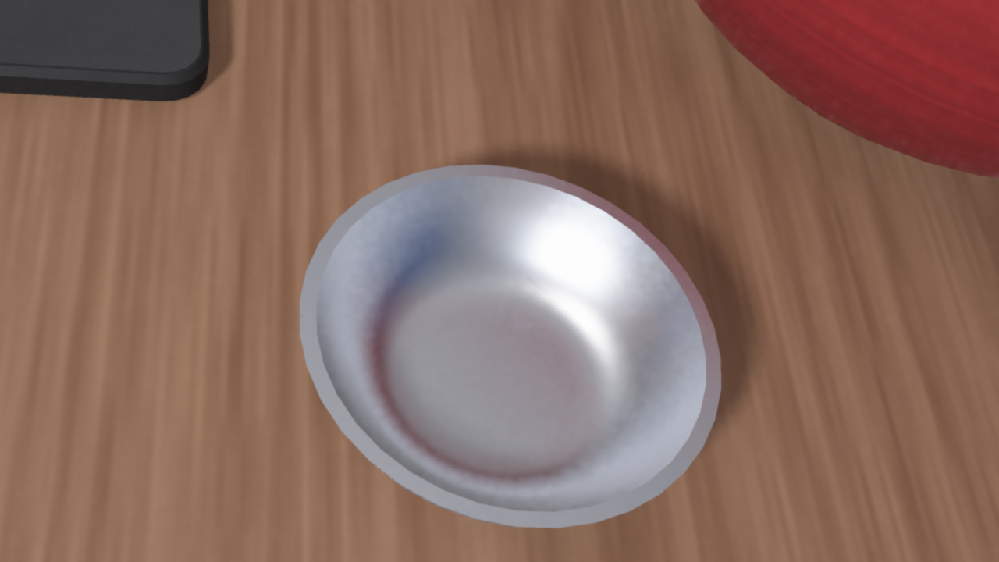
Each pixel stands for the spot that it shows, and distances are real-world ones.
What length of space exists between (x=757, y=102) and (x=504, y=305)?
98 millimetres

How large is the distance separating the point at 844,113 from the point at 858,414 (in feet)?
0.21

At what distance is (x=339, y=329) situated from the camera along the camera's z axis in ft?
0.85

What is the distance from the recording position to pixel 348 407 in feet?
0.81

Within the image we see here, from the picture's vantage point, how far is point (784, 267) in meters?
0.31

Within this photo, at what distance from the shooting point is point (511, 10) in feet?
1.12

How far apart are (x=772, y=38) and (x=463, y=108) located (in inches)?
2.77

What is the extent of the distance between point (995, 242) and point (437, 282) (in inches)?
5.48

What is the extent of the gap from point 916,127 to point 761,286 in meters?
0.05

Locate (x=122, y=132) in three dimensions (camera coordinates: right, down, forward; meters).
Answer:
(-0.077, -0.031, 0.291)

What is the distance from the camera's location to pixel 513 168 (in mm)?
282

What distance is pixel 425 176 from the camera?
27.6cm

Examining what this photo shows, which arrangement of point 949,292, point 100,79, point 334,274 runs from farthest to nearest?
point 949,292, point 100,79, point 334,274

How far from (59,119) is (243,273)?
5.2 centimetres

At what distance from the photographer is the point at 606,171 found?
317mm

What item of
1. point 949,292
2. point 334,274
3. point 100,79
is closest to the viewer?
point 334,274

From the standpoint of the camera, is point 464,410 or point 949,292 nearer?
point 464,410

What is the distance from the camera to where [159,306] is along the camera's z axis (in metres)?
0.27

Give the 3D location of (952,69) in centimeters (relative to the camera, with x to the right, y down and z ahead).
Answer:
(8.4, -3.9, 26.3)

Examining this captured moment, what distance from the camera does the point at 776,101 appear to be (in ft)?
1.13

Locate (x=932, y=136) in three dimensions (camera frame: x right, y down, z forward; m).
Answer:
(0.088, -0.030, 0.289)

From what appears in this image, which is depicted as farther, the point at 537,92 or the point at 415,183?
the point at 537,92

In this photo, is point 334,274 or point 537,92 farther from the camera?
point 537,92
